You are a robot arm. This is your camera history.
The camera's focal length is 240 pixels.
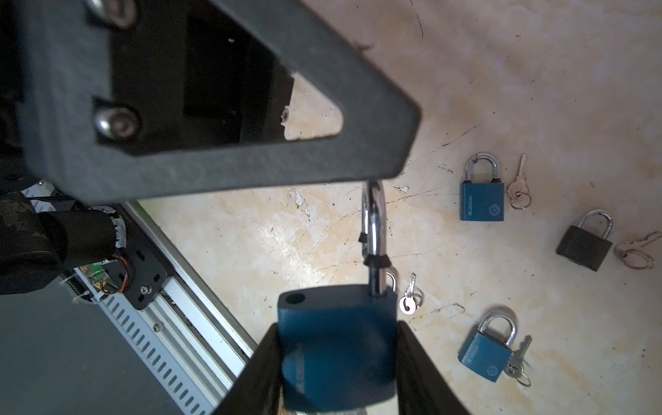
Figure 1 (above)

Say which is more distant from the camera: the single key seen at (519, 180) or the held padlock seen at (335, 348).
The single key
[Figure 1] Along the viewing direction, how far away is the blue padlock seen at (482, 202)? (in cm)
22.3 cm
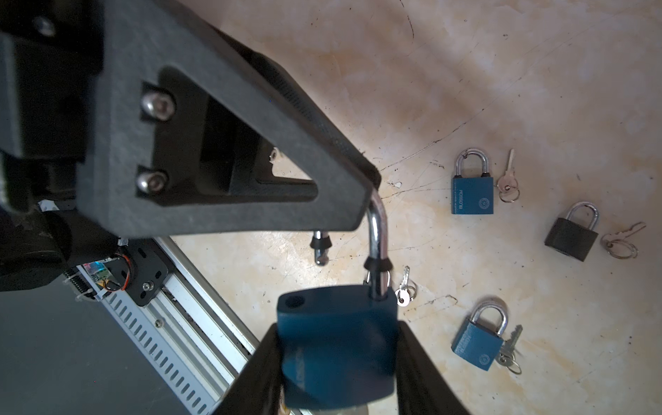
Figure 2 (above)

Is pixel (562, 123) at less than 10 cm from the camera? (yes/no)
No
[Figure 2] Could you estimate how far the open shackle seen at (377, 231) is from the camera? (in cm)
8.7 cm
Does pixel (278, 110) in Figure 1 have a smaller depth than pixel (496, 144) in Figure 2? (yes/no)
Yes
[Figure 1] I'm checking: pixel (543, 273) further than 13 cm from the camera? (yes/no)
Yes
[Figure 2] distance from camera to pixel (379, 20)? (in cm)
25.4 cm
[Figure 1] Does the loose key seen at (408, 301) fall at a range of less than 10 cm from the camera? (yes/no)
No
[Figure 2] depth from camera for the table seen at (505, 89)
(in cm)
23.4 cm
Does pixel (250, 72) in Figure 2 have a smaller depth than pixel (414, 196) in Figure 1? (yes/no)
Yes
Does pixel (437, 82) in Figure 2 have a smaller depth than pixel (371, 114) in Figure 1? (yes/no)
No
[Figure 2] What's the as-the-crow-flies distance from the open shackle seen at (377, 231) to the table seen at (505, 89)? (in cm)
24.7 cm
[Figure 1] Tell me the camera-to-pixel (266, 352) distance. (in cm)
8.1 cm
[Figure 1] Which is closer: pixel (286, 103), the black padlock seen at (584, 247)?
Pixel (286, 103)
